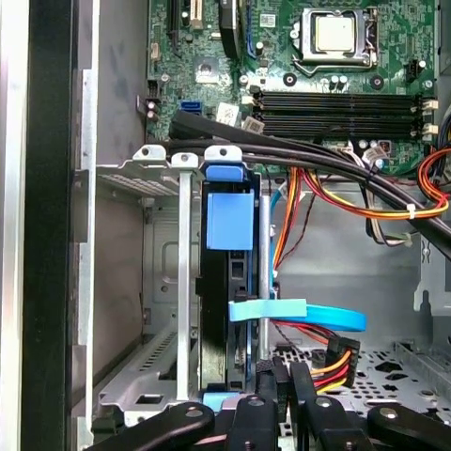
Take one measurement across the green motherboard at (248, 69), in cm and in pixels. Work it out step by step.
Real span ≈ 24.7 cm
Endpoints: (148, 69), (433, 69)
Span in the image = 433 − 148 = 285 px
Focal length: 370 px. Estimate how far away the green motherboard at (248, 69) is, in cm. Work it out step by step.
Depth = focal length × real span / span in the image = 370 × 24.7 / 285 = 32.1 cm
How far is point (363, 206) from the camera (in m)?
0.335
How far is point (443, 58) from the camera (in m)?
0.324
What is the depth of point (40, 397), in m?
0.155
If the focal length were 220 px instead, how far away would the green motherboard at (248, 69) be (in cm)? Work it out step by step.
Depth = focal length × real span / span in the image = 220 × 24.7 / 285 = 19.1 cm
